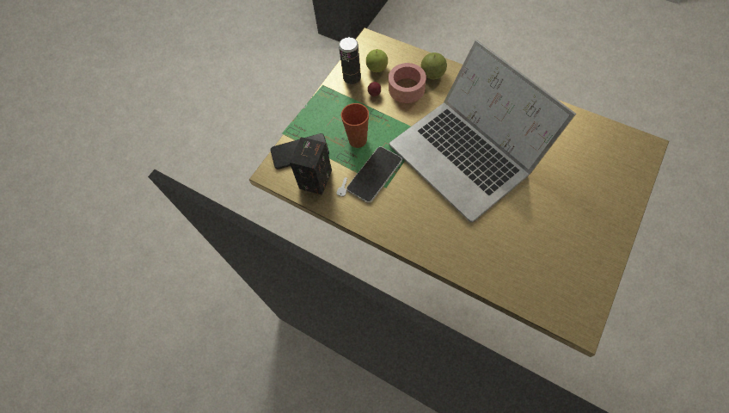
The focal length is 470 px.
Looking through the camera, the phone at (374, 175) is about 1.21 m away.
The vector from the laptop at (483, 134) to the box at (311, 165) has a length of 0.47 m.
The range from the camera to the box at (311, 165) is 1.09 m.
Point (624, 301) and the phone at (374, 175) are 1.35 m apart.
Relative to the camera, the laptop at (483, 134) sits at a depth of 1.24 m.
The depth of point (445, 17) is 2.71 m.
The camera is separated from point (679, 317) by 1.89 m.
